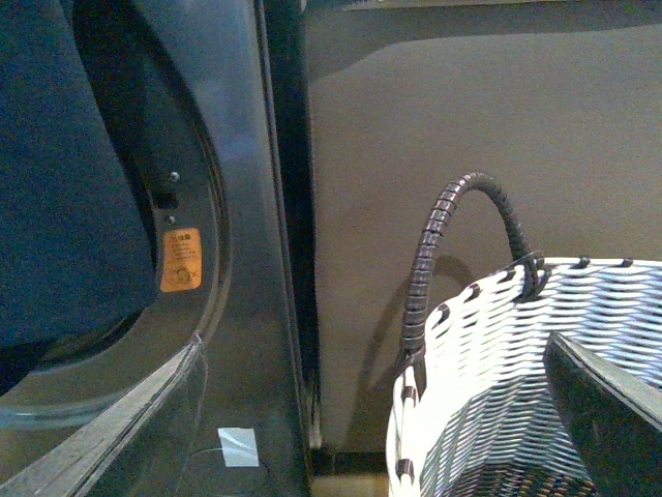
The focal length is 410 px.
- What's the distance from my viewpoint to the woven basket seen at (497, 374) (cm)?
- 35.4 cm
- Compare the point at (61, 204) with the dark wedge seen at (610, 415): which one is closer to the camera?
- the dark wedge seen at (610, 415)
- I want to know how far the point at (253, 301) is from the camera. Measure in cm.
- 37.7 cm
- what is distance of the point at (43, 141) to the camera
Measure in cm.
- 20.8 cm
